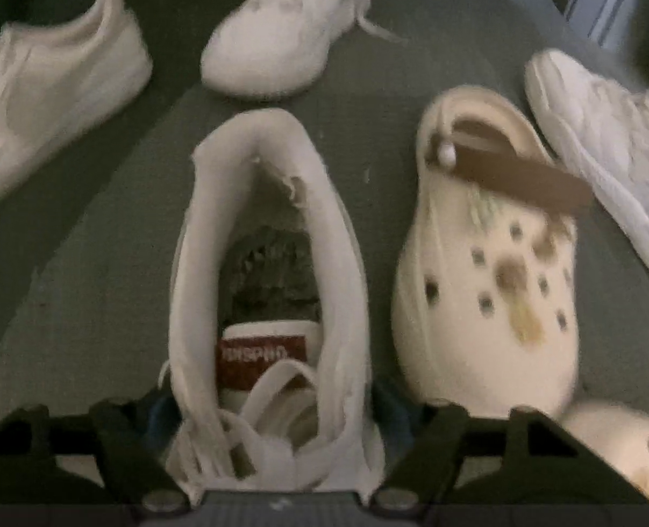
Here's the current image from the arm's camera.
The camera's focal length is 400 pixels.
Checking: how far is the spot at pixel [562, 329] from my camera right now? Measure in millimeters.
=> 188 mm.
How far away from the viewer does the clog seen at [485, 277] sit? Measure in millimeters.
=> 196 mm.
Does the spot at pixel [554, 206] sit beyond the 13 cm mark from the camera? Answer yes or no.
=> Yes.
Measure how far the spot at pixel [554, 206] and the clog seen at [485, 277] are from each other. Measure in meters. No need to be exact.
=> 0.06 m.
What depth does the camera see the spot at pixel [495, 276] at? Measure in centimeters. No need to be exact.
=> 19 cm.
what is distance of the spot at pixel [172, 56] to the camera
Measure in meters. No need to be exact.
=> 0.36 m.
